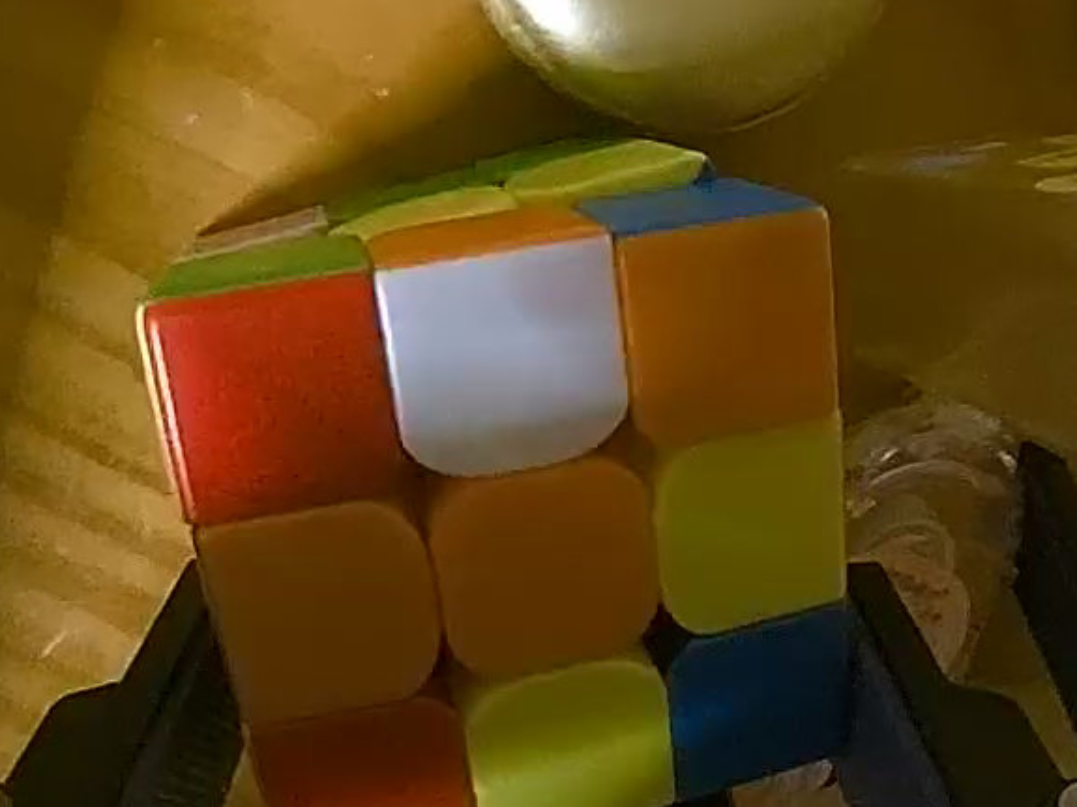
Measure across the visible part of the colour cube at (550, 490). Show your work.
Physical size ≈ 5.6 cm
Edges: (205, 581), (837, 416)
Size in pixels = √((837 − 205)² + (581 − 416)²) = 653 px
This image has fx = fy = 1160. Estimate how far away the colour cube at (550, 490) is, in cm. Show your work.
Distance from the camera = focal length × physical size / size in pixels = 1160 × 5.6 / 653 = 9.9 cm
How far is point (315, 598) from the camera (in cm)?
9.2
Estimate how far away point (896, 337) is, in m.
0.15
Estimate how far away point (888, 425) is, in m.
0.16
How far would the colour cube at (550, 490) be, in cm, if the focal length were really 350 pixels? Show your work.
Distance from the camera = focal length × physical size / size in pixels = 350 × 5.6 / 653 = 3.0 cm
